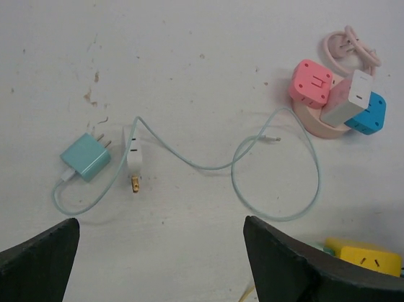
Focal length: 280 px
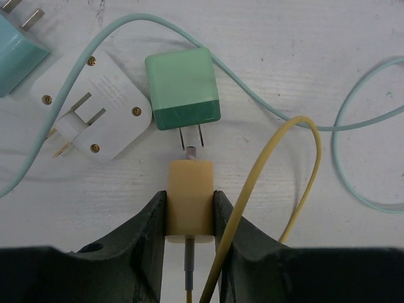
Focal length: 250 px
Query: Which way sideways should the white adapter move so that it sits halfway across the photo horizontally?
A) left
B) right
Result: B)
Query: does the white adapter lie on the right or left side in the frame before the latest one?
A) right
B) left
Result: A)
